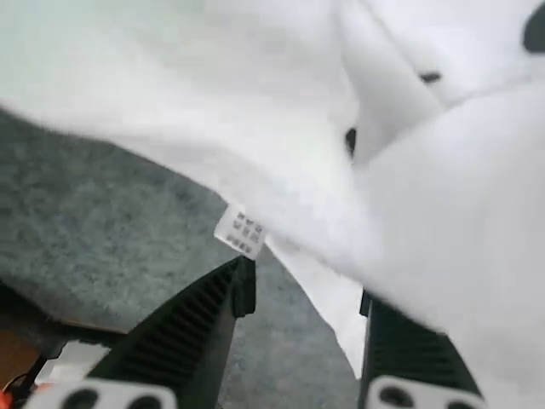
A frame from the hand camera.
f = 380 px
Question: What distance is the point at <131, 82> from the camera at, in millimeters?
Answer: Roughly 116 mm.

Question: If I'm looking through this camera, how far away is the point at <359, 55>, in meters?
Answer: Roughly 0.101 m.

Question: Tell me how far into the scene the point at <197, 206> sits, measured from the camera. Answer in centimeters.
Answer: Roughly 14.4 cm.

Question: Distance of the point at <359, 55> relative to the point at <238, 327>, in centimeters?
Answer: Roughly 14.3 cm.

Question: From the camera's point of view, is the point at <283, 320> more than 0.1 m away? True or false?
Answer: True.

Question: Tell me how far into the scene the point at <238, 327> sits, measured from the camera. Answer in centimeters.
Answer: Roughly 19.3 cm.

